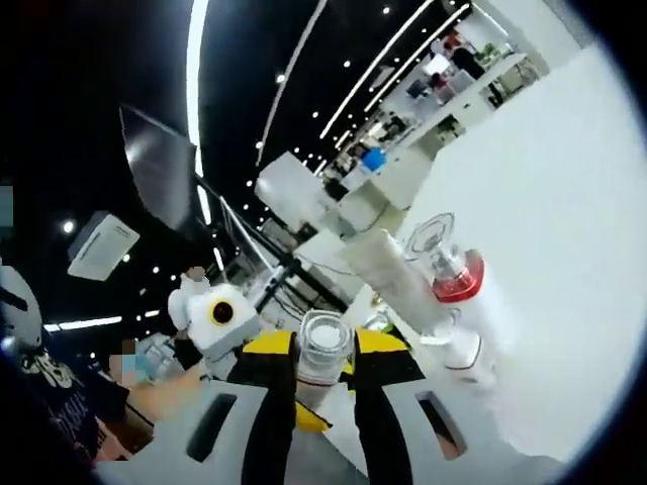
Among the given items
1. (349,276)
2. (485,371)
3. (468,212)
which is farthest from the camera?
(349,276)

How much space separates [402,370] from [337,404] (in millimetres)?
291

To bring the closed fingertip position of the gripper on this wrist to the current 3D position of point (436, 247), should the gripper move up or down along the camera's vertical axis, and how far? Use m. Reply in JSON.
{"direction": "up", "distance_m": 0.050}

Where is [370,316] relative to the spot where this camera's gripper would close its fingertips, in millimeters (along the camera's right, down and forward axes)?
(81, 104, 283)

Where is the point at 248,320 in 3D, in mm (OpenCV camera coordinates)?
(-81, 86, 202)

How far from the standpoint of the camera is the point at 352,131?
500.7cm

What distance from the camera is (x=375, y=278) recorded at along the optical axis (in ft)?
0.560

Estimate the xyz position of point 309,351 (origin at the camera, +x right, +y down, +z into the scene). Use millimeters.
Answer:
(-8, 60, 103)

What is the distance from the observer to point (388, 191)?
9.718 feet

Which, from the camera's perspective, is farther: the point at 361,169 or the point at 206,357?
the point at 361,169

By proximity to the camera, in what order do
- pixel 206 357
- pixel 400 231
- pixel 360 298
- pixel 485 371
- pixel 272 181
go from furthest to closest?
1. pixel 272 181
2. pixel 400 231
3. pixel 360 298
4. pixel 206 357
5. pixel 485 371

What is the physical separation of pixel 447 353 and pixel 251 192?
5.434m

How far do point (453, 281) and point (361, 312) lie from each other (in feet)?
1.177

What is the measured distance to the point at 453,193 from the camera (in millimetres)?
502

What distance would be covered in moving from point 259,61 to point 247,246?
2.804 meters

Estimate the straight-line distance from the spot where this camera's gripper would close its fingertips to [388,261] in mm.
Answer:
57

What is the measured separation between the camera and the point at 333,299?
757 millimetres

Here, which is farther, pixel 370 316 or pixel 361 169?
pixel 361 169

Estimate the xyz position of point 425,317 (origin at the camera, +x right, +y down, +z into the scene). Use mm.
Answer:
(84, 66, 157)

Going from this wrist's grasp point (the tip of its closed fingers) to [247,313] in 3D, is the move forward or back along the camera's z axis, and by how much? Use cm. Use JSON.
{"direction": "forward", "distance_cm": 7.5}

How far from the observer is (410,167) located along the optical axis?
8.167 feet

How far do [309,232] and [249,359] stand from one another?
4.626 m

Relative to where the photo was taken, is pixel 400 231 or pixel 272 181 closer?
pixel 400 231

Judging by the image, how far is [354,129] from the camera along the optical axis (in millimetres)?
4989

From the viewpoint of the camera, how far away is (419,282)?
146 mm

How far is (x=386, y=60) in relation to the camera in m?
3.574

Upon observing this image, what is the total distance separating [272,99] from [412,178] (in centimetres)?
259.5
